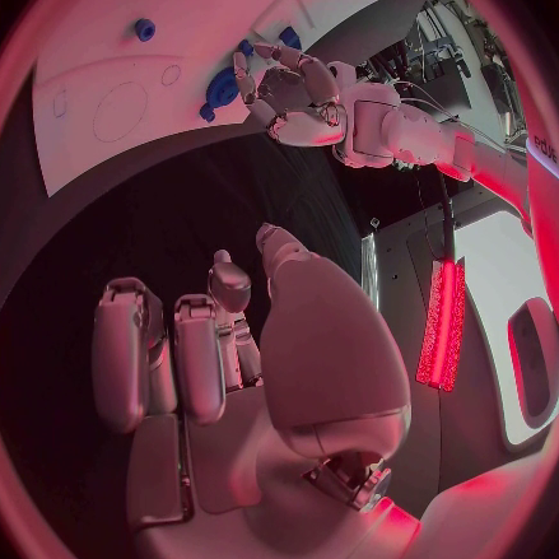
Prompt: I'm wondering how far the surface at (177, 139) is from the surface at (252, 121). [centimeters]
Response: 26.4cm

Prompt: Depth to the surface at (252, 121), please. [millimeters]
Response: 408mm

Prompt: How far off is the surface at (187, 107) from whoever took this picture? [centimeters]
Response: 17.8cm

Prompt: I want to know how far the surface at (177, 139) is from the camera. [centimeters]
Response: 22.7cm

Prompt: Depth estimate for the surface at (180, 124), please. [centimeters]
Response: 19.5cm

